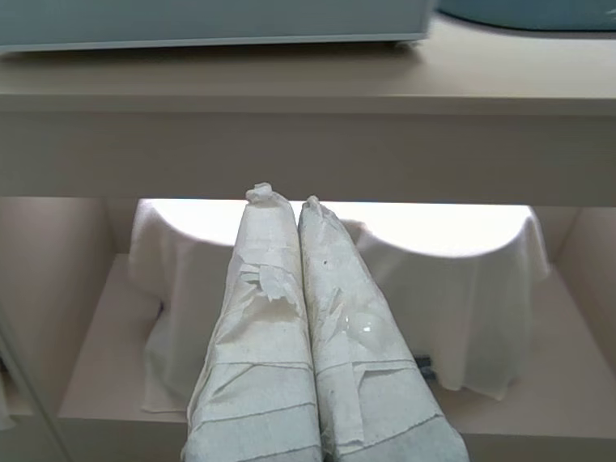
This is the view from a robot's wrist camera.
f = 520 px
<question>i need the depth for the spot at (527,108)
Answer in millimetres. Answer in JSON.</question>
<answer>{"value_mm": 408}</answer>
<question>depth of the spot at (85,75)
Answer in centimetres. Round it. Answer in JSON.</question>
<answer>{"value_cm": 40}</answer>
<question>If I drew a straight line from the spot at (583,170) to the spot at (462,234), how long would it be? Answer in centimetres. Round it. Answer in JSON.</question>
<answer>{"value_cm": 22}</answer>
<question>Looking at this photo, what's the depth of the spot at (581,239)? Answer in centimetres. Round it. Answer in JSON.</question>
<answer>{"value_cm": 93}</answer>
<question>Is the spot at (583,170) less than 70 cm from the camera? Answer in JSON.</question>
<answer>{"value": true}</answer>
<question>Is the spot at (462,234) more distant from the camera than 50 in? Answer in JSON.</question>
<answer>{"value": false}</answer>
